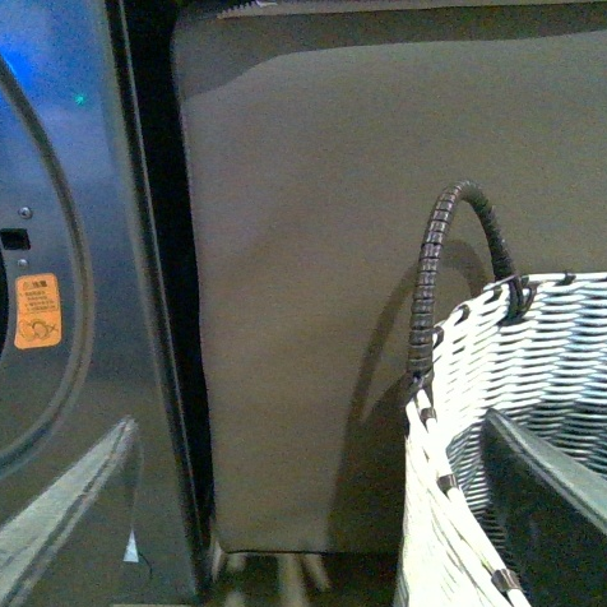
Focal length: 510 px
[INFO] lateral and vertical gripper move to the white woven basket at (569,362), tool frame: Right by 9.1 inches, down by 6.2 inches.
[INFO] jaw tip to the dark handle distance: 8.6 inches.
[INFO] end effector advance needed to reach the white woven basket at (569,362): 9.5 inches.
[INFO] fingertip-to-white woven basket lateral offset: Right by 9.1 inches.
